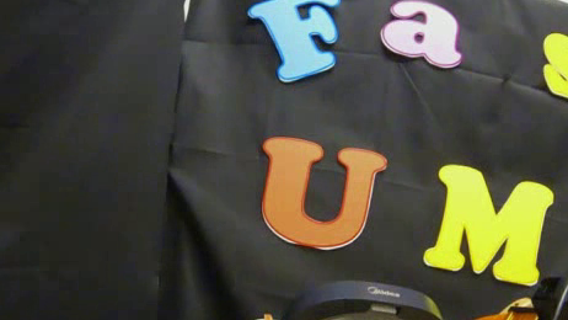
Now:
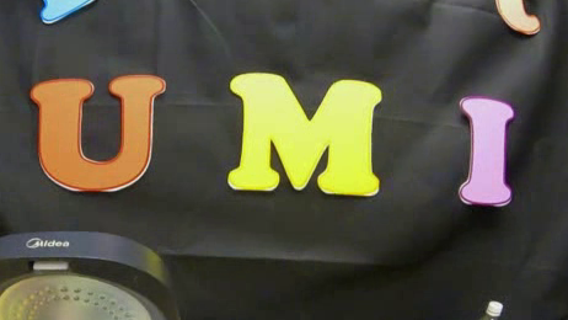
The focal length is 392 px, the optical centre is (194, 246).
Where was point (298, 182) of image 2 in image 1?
[478, 267]
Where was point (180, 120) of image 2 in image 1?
[391, 196]
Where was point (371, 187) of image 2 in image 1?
[533, 278]
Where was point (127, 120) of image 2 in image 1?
[349, 188]
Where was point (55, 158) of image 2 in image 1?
[278, 209]
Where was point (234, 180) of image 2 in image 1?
[428, 257]
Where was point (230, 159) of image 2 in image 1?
[428, 238]
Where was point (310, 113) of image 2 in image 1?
[497, 208]
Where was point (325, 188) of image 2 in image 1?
[497, 275]
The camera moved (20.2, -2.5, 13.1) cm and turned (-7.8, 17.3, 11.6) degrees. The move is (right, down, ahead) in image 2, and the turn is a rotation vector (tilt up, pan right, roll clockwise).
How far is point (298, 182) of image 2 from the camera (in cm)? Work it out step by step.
Same point in image 1: (478, 267)
Lens distortion: too large to triangulate
Depth ≈ 81.7 cm
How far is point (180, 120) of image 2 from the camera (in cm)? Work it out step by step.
Same point in image 1: (391, 196)
Lens distortion: too large to triangulate
Depth ≈ 80.7 cm
